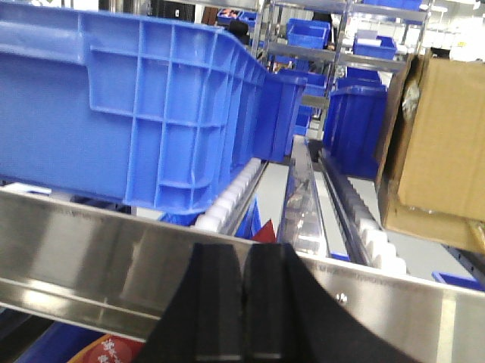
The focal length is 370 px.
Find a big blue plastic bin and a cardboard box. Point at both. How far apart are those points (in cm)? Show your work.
Big blue plastic bin: pixel (358, 106), depth ≈ 71.3 cm
Cardboard box: pixel (430, 181), depth ≈ 39.7 cm
Offset in the image plane ≈ 13.4 cm
Depth offset = 71.3 - 39.7 = 31.6 cm
Total distance = √(offset in the image plane² + depth offset²) = √(13.4² + 31.6²) = 34.3 cm
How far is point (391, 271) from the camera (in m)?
0.327
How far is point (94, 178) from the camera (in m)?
0.342
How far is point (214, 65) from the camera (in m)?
0.319
